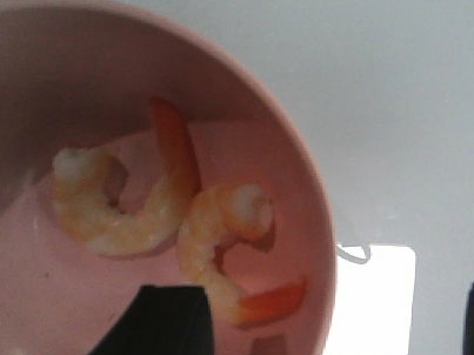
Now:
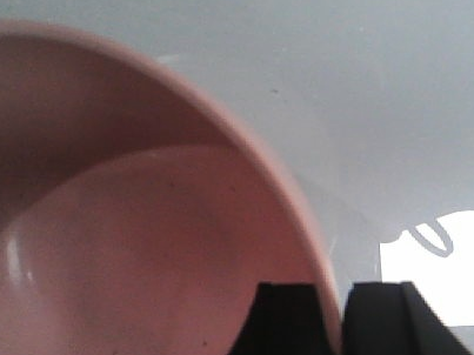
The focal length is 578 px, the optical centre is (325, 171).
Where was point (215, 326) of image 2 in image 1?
out of view
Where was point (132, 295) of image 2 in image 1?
hidden
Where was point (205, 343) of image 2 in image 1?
out of view
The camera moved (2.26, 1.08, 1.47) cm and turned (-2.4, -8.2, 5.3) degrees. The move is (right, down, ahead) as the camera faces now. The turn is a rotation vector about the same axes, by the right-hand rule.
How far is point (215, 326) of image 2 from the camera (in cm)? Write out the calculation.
Match in image 1: out of view, so can't triangulate
Depth ~ 17.0 cm
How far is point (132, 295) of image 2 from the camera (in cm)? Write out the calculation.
Match in image 1: hidden, so can't triangulate
Depth ~ 17.5 cm
